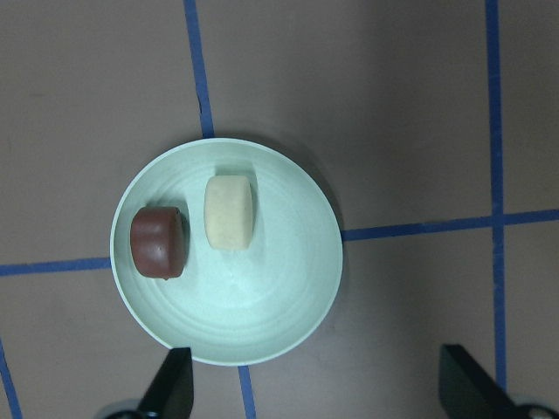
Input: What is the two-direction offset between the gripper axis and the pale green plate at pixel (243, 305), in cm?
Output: left 4.9 centimeters, down 5.4 centimeters
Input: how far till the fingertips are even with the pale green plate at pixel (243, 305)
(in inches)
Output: about 8.3 inches
